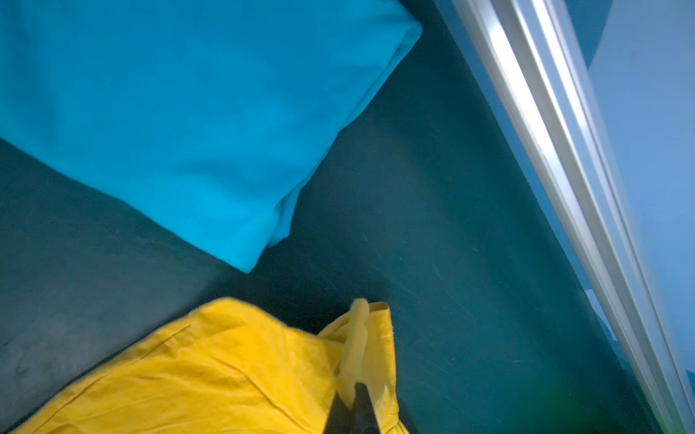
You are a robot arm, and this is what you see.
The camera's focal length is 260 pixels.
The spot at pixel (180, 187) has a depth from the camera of 6 inches.
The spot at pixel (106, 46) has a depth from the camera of 5 inches.
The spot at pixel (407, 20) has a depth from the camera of 6 inches.
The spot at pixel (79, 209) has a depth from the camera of 6 inches.
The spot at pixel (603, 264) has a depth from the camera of 9 inches.
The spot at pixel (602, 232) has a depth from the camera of 8 inches.
